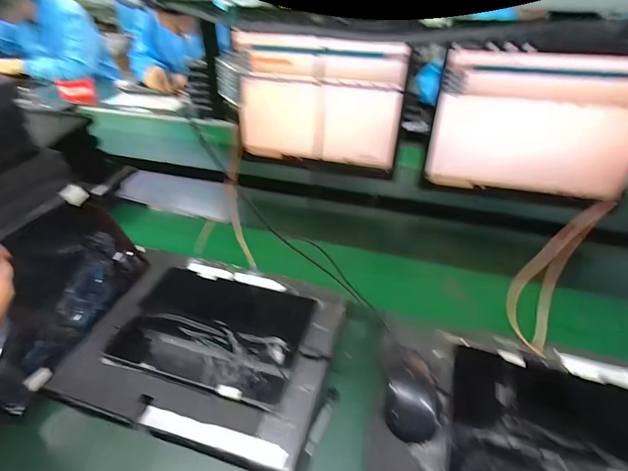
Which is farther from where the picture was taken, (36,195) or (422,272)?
(422,272)

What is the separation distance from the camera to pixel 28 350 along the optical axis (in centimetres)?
45.2

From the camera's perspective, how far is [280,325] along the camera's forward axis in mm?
694

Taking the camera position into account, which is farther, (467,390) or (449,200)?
(449,200)

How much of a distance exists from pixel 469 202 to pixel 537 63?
268 millimetres

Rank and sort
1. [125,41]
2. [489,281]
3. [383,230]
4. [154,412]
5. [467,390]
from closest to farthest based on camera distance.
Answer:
[154,412], [467,390], [489,281], [383,230], [125,41]

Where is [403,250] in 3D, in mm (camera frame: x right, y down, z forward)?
(200, 32, 823)

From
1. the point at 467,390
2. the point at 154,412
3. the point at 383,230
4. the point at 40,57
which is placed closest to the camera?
the point at 154,412

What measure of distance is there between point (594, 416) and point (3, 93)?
899 millimetres

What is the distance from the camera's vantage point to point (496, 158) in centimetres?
69.8

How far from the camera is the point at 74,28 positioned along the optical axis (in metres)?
1.62

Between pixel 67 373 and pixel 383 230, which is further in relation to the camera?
pixel 383 230

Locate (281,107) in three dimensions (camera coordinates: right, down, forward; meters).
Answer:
(-0.069, -0.269, 0.767)

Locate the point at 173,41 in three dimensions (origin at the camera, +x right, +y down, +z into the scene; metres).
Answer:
(-0.581, -0.805, 1.509)

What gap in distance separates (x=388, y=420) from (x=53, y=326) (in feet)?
1.46

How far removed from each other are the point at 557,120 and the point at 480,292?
0.33m

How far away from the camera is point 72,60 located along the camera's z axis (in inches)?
60.06

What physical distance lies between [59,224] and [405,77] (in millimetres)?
606

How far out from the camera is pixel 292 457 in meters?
0.40

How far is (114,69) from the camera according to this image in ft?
5.95

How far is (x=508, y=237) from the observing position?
2.356 ft

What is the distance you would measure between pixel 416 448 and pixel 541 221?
0.49 metres

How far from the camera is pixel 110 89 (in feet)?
5.61
